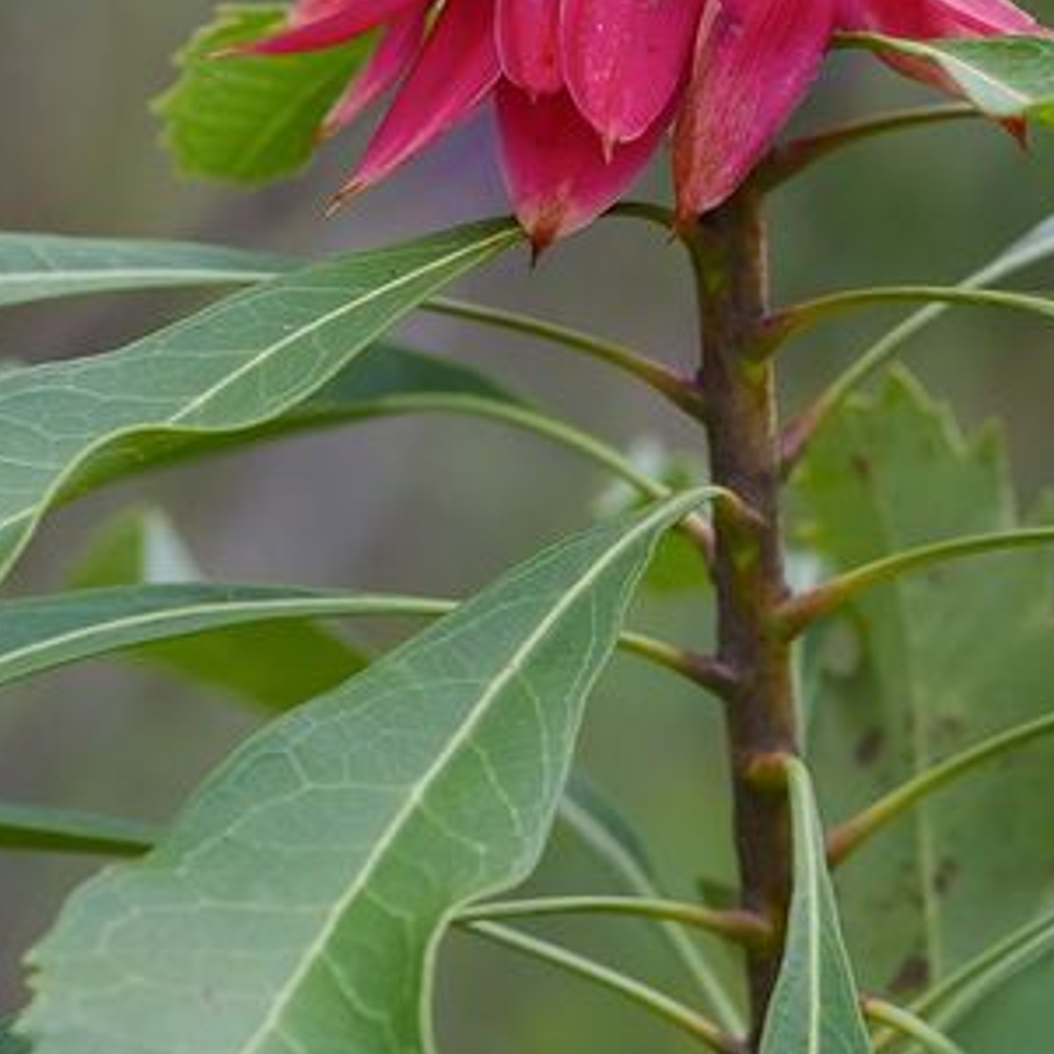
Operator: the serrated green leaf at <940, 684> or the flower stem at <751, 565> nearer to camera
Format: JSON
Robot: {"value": "flower stem"}
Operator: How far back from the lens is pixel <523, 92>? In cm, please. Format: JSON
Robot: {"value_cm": 56.4}
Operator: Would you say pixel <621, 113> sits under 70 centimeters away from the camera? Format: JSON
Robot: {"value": true}
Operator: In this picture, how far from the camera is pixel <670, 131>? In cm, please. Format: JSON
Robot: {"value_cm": 55.9}
